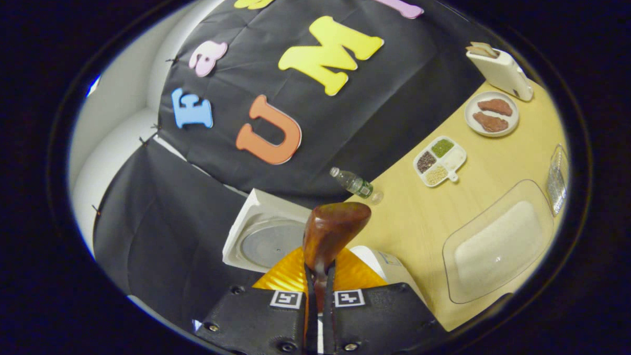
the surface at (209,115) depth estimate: 69.1 cm.
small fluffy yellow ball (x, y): Small fluffy yellow ball not found.
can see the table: Yes.
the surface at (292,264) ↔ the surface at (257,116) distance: 72.9 cm.
